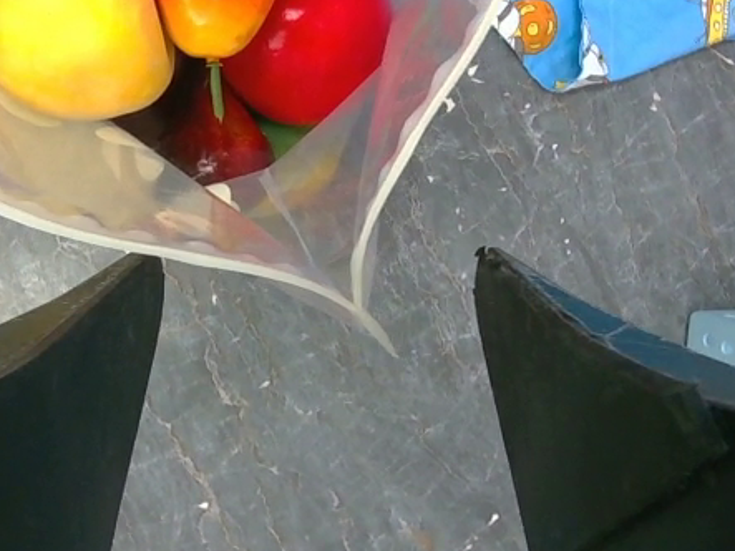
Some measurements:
<question>Is the food at x=68, y=39 left or right of the robot hand?
A) right
B) left</question>
<answer>B</answer>
<question>How far does the hand need to go straight ahead to be even with the food at x=68, y=39?
A) 7.6 cm
B) 17.7 cm
C) 11.6 cm</question>
<answer>A</answer>
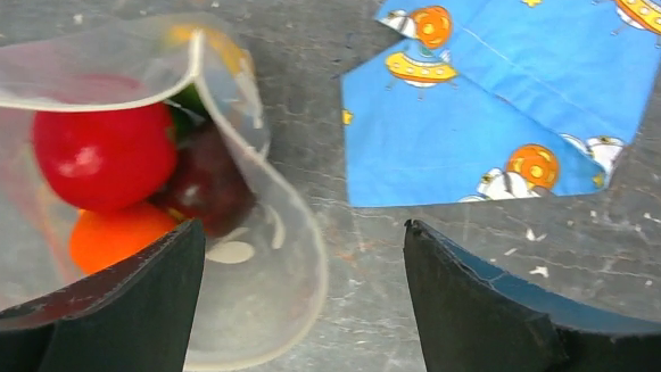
<question>Is the red fruit at x=101, y=159 left or right of the robot hand?
A) right
B) left</question>
<answer>B</answer>
<question>How far does the hand need to go straight ahead to be even with the red fruit at x=101, y=159?
A) 4.8 cm
B) 10.7 cm
C) 7.2 cm</question>
<answer>C</answer>
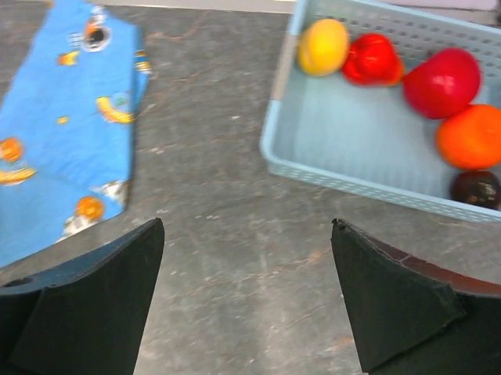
<question>Is the orange toy fruit at x=468, y=137 left or right of the robot hand?
A) right
B) left</question>
<answer>A</answer>
<question>How far does the hand need to go straight ahead to be even with the red fruit at x=441, y=87?
A) 21.7 cm
B) 47.6 cm
C) 104.1 cm
D) 9.9 cm</question>
<answer>A</answer>
